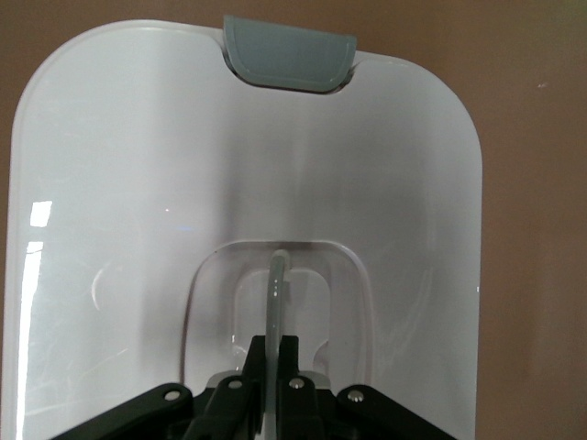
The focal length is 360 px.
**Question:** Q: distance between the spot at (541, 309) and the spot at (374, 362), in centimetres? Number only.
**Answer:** 32.1

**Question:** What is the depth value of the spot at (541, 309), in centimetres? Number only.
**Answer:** 40.5

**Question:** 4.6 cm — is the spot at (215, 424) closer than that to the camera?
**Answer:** No

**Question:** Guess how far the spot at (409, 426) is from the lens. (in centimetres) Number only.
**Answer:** 9.5

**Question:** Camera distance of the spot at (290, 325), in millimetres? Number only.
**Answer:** 186

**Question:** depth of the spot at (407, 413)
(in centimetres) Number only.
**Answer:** 10.1

